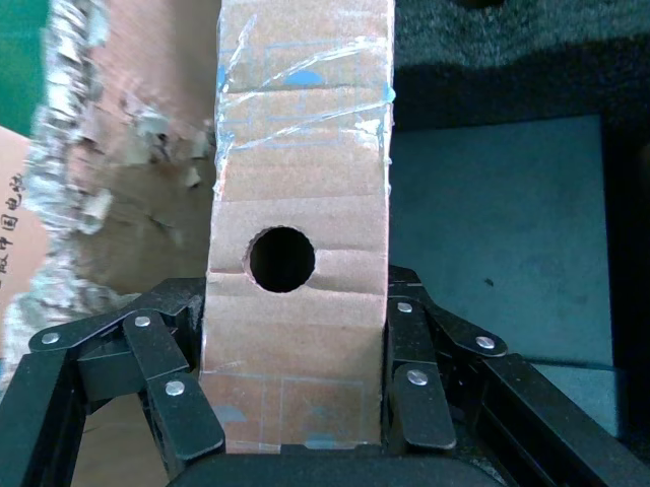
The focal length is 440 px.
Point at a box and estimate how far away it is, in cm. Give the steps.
Position in the image: (295, 314)
Edges: (212, 220), (387, 229)
Apparent size = sqrt((387 - 212)**2 + (229 - 220)**2) = 175 px
Real size ~ 5.1 cm
Depth = focal length * real size / apparent size = 440 * 5.1 / 175 = 12.8 cm
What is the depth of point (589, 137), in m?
0.309
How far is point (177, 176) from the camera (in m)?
0.205
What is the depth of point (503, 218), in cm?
32.4
